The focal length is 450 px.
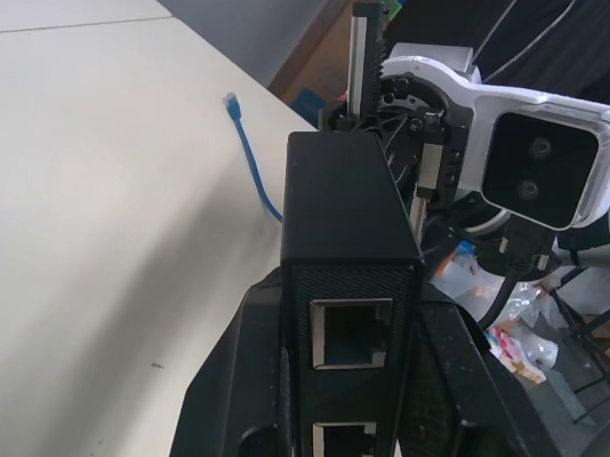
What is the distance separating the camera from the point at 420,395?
0.07m

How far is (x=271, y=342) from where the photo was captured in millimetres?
70

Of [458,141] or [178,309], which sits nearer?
[458,141]

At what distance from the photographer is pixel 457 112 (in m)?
0.19

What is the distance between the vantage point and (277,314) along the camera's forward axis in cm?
7.8

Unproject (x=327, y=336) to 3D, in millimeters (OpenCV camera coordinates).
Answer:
(4, 18, 74)

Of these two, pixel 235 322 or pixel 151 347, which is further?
pixel 151 347

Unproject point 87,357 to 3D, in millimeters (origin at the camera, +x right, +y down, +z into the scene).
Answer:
(-117, 69, 237)

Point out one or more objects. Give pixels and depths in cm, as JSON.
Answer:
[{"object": "box", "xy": [351, 331], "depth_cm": 7.3}]

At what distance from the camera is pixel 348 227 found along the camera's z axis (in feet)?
0.25

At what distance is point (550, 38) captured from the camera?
2.856 feet

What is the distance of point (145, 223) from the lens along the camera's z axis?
13.11 inches

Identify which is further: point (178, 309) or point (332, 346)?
point (178, 309)

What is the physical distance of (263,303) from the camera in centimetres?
8.1

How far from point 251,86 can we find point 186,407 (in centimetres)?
66.0

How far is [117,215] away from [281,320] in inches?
10.94

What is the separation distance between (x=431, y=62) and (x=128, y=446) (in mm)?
233

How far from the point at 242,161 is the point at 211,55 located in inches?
10.15
